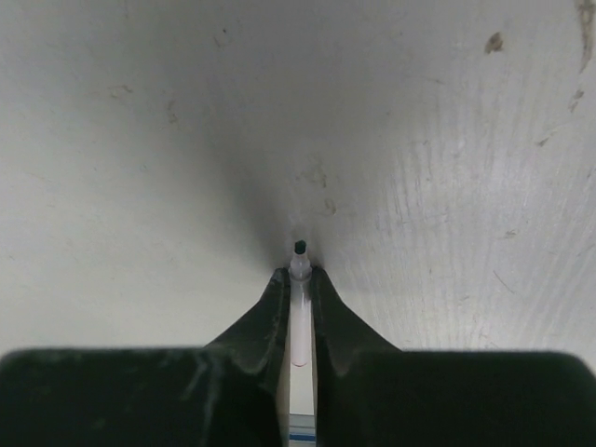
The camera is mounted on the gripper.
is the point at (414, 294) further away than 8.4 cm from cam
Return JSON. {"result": true}
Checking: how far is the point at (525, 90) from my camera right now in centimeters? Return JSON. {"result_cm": 8.8}
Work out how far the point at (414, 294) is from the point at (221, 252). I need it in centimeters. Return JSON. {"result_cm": 7.4}
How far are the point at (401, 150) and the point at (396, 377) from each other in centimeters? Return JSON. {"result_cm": 8.1}
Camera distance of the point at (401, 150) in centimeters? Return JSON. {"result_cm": 10.5}
